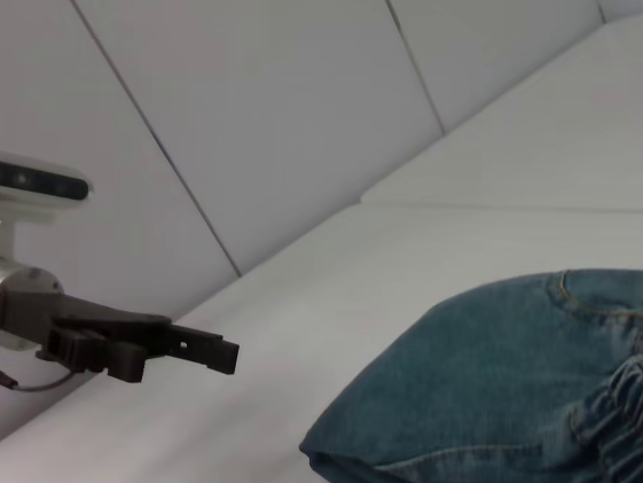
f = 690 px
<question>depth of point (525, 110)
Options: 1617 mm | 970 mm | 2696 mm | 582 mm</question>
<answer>970 mm</answer>
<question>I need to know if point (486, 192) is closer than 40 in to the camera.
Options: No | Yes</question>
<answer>Yes</answer>
